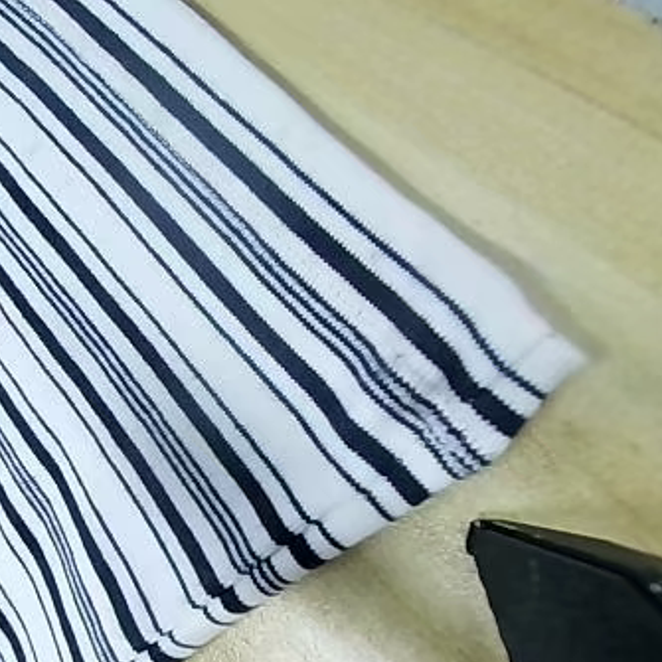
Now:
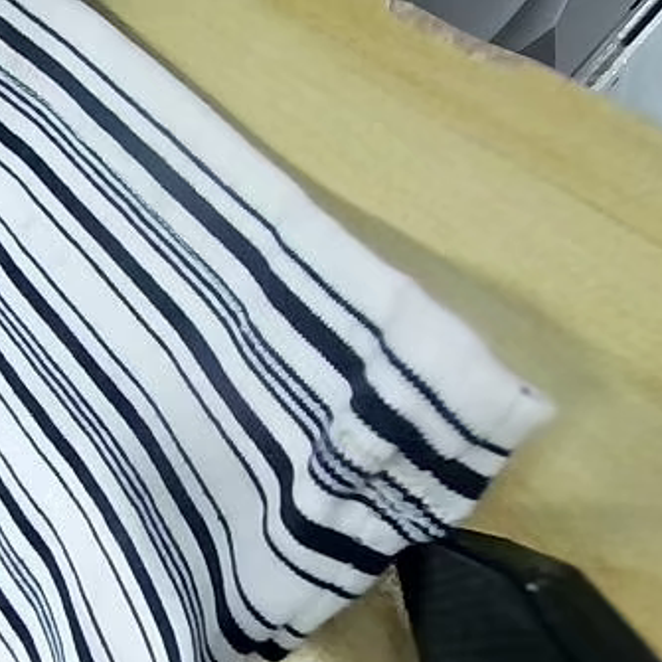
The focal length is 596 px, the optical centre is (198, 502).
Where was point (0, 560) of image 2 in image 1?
[13, 478]
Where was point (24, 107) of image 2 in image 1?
[28, 30]
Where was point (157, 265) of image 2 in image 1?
[156, 172]
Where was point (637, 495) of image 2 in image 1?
[606, 355]
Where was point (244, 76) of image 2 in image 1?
out of view
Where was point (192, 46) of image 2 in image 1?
out of view
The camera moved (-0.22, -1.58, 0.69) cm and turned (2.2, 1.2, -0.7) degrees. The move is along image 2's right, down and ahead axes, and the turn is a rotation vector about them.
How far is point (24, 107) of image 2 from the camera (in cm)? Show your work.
In image 1: (28, 30)
Lens distortion: small
Corrected for the turn = (28, 30) rotated by (-2.2, -1.2, 0.7) degrees = (25, 61)
Shift in y = 61 − 107 = -46 px
Pixels from centre = 61 − 502 = -441 px
Depth = (focal length × move down − pixels from centre × move ahead) ÷ shift = (596 × (-1.58) − (-441) × 0.69) ÷ (-46) = (-941.68 − (-304.29)) ÷ (-46) = -637.39 ÷ (-46) = 13.9 cm
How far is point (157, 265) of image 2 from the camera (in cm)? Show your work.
In image 1: (156, 172)
Lens distortion: small
Corrected for the turn = (156, 172) rotated by (-2.2, -1.2, 0.7) degrees = (148, 200)
Shift in y = 200 − 265 = -65 px
Pixels from centre = 200 − 502 = -302 px
Depth = (focal length × move down − pixels from centre × move ahead) ÷ shift = (596 × (-1.58) − (-302) × 0.69) ÷ (-65) = (-941.68 − (-208.38)) ÷ (-65) = -733.3 ÷ (-65) = 11.3 cm
